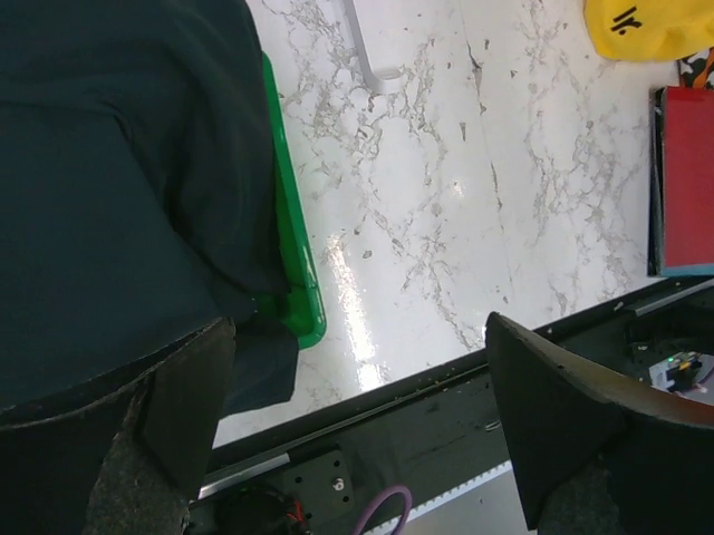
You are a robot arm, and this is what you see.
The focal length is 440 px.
Q: Tell me the depth offset from the green plastic tray at <292, 256> to the spot at pixel <634, 161>. [centimetres] Number only.
A: 20.4
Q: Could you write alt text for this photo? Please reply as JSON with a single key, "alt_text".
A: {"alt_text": "Wrist-camera view of a table with dark fabric over a green tray, red and yellow items at the right edge, and dark gripper jaws in the foreground."}
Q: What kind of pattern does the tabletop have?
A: Grey marble-like veining on white
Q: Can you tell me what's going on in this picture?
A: A gripper's two dark jaws reach over a pale table where a dark cloth lies draped over a green plastic tray, with a red flat object and something yellow off to the right.
Q: I'd like the distance from the camera to the spot at pixel <355, 35>. [centimetres] Number only.
A: 42.4
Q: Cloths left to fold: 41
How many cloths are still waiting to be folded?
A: 41 cloths
